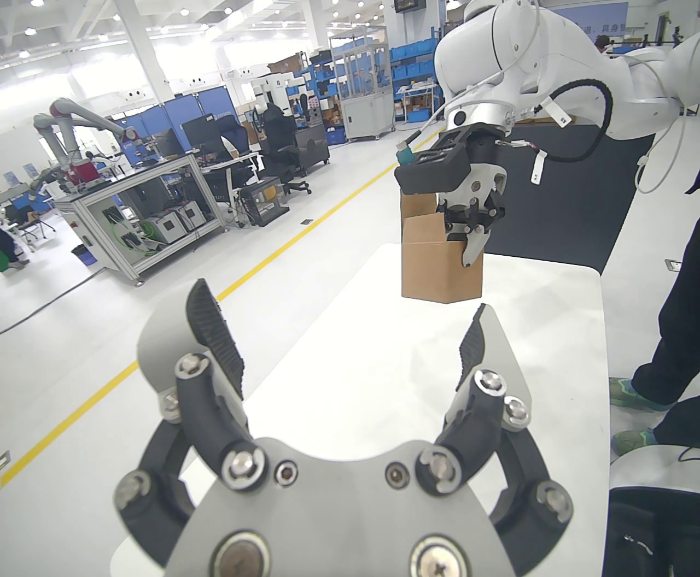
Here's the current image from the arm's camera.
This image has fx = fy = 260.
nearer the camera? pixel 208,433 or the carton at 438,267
It looks like pixel 208,433 is nearer.
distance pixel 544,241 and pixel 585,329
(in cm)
Close to 82.5 cm.
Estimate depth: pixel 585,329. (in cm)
Roughly 49.7 cm from the viewpoint.
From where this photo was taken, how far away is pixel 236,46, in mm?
5774 mm.
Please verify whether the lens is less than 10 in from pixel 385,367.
No.
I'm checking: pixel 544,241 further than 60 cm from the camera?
Yes.
